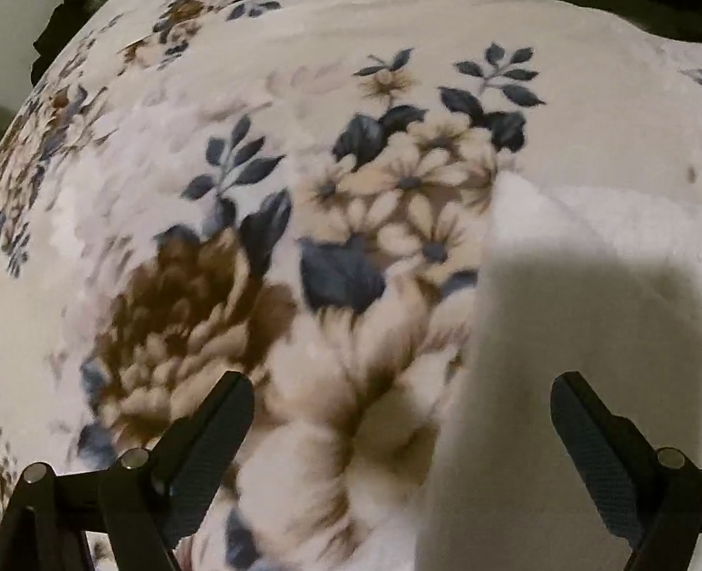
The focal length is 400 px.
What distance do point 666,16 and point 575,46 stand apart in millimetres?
98

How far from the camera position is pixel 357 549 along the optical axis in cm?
17.2

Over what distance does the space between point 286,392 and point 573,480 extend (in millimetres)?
149

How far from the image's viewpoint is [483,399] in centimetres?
17.2

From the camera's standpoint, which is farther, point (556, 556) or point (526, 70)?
point (526, 70)

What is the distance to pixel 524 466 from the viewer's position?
0.158 meters

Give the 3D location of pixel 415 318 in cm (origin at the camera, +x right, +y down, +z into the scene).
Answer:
(3.1, 1.6, 19.3)

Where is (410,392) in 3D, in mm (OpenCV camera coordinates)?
(28, 52, 187)

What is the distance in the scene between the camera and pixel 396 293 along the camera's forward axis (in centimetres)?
19.8

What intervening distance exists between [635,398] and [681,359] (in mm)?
34

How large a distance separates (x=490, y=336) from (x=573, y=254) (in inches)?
2.35

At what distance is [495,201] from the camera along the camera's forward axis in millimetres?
197

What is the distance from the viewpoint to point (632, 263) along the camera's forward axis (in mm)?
168

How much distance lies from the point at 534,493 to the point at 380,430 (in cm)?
8.0

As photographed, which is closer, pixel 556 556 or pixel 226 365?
pixel 556 556

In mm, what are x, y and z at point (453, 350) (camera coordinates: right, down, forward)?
(49, 32, 187)

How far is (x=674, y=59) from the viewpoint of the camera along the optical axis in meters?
0.202

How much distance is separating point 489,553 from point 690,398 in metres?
0.126

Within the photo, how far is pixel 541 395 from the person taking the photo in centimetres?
16.5

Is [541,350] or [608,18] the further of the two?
[608,18]

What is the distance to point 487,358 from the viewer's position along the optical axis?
17.6 centimetres
